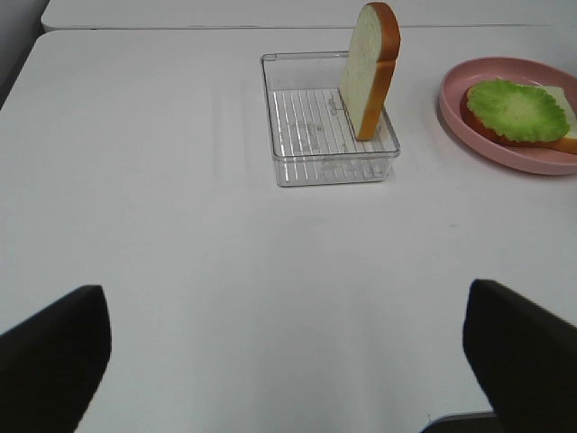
Camera distance of the point at 109,353? Roughly is fine.
Somewhere near 121 millimeters.
What distance separates the point at 205,153 from the camera? Roughly is fine.
510 millimeters or so.
What's the camera's distance to the point at 370,158? Roughly is fine.
Roughly 456 millimeters.
If I drew a straight line from the point at 44,25 to the point at 370,158, how long would it be? Roughly is fine.
They're about 557 millimeters apart.
I'm trying to figure out how much farther back the point at 44,25 is than the point at 389,317. Any idea? Roughly is fine.
The point at 44,25 sits 304 millimeters further back.
Estimate, in the real 3D scene, the distance from the point at 362,345 to the point at 389,317. Roughly is fine.
My estimate is 35 millimeters.
What's the camera's distance to the point at 509,182? Roughly is fine.
The depth is 493 millimeters.
How far from the camera would you say the point at 362,345 is? Roughly is fine.
The camera is 366 millimeters from the point at 362,345.
